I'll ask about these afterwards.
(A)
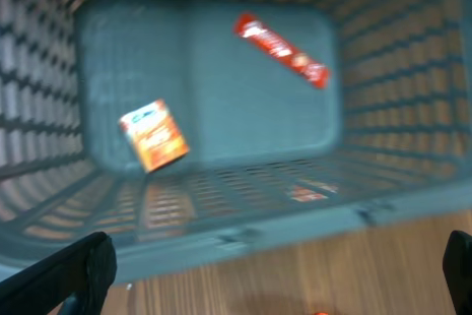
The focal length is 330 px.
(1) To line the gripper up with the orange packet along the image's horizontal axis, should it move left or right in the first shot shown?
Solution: left
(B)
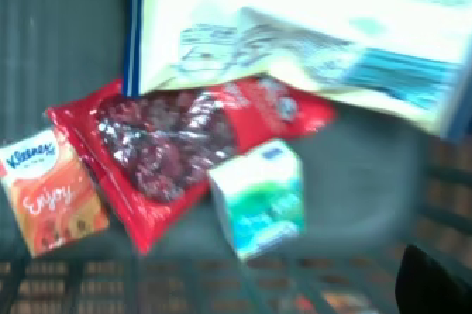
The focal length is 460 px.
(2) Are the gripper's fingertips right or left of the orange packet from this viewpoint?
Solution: right
